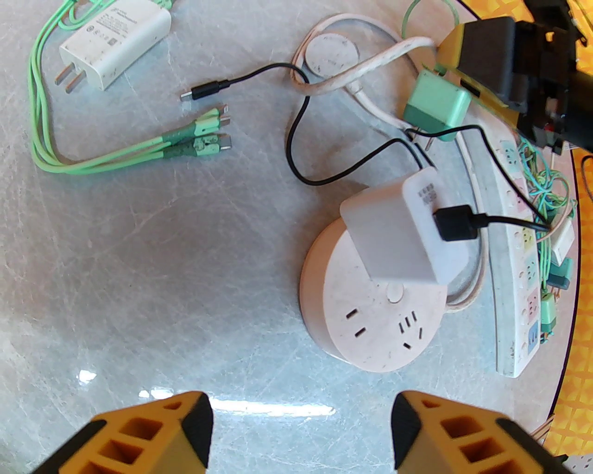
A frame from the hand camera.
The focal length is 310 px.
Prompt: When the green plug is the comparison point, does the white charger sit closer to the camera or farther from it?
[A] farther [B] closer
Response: [B] closer

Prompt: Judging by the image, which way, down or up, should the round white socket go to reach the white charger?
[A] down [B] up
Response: [B] up

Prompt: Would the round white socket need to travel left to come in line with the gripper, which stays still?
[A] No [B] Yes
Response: [B] Yes

